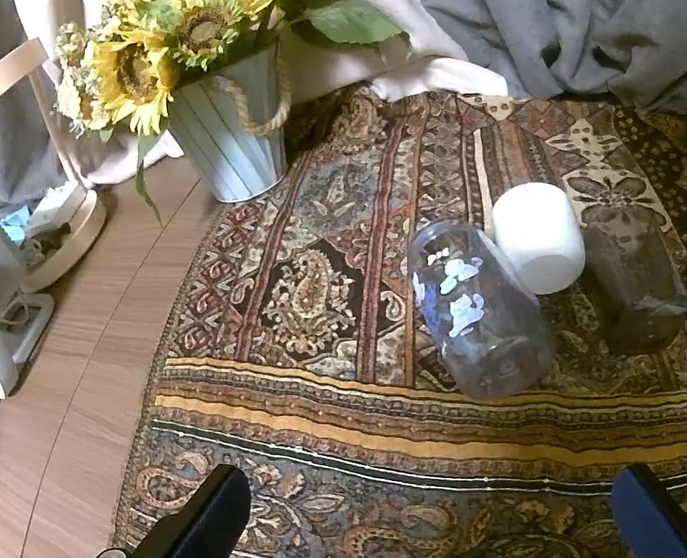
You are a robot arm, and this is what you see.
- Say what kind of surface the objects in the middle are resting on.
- They are resting on a multicoloured cloth or rug with paisley and striped patterns.
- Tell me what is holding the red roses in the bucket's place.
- There are no red roses to see; the bucket holds yellow sunflowers.
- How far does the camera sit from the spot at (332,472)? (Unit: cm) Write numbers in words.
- twenty-six centimetres
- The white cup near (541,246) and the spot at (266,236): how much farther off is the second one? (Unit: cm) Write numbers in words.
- sixteen centimetres
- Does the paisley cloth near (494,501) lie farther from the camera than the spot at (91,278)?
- no
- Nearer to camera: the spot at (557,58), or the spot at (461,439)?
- the spot at (461,439)
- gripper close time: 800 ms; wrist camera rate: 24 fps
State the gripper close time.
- 800 ms
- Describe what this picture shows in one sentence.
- A clear container with bluish patches, a white cup-like object and a dark see-through container sit on a patterned cloth, with a metal bucket of sunflowers behind them and dark gripper fingers at the bottom edge.
